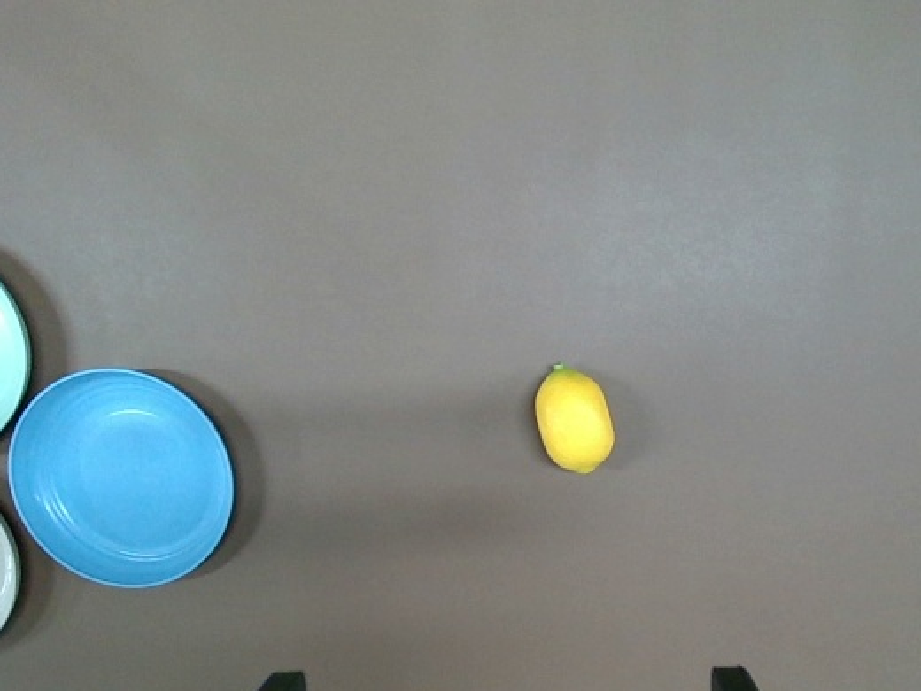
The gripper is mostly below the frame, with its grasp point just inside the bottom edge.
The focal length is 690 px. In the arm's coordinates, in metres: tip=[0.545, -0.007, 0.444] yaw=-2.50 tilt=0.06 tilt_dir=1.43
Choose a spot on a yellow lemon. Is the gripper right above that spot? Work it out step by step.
Yellow lemon: at (574, 420)
Where the gripper would land: (558, 426)
Error right in the image ≈ 0.013 m
Error up in the image ≈ 0.004 m
Image right, in the arm's axes = (cos(yaw), sin(yaw)) = (cos(-2.50), sin(-2.50)) = (-0.801, -0.598)
Image up, in the arm's axes = (-sin(yaw), cos(yaw)) = (0.598, -0.801)
Move = error right × image right + error up × image up = 0.013 × (-0.801, -0.598) + 0.004 × (0.598, -0.801) = (-0.008, -0.011) m
Goal = tip + move = (0.545, -0.007) + (-0.008, -0.011) = (0.537, -0.018) m
Distance to move = √((-0.008)² + (-0.011)²) = 0.014 m
Lined up (within 0.02 m)? 0.014 < 0.02, so yes
